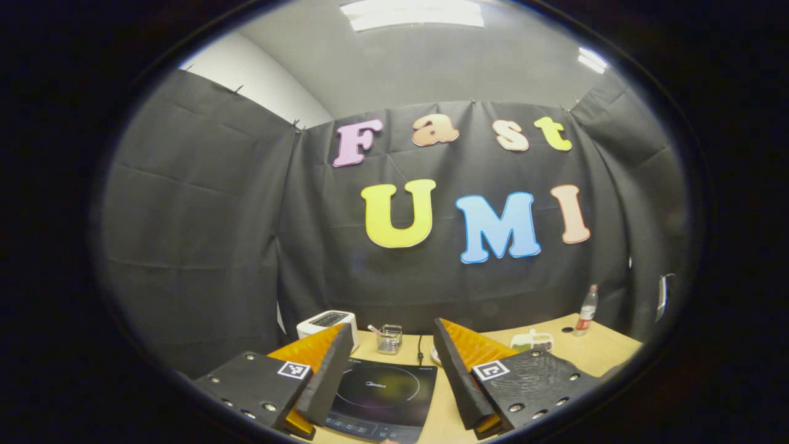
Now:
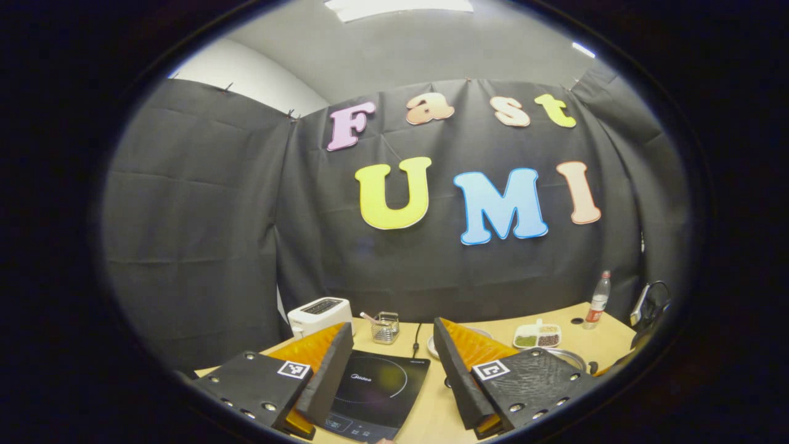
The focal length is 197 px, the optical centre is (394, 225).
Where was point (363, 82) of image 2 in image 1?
[370, 97]
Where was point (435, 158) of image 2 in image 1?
[439, 181]
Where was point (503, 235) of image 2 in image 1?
[499, 255]
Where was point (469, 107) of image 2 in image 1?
[473, 130]
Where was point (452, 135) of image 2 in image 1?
[456, 158]
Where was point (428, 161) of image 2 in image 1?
[432, 184]
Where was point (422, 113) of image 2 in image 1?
[428, 134]
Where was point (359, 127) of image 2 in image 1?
[365, 144]
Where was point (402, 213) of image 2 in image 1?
[407, 232]
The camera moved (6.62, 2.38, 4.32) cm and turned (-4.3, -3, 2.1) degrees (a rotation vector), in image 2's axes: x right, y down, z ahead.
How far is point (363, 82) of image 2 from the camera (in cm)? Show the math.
Same point in image 1: (370, 97)
Lens distortion: too large to triangulate
Estimated depth ≈ 196.0 cm
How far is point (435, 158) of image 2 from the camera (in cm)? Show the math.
Same point in image 1: (439, 181)
Lens distortion: too large to triangulate
Estimated depth ≈ 80.9 cm
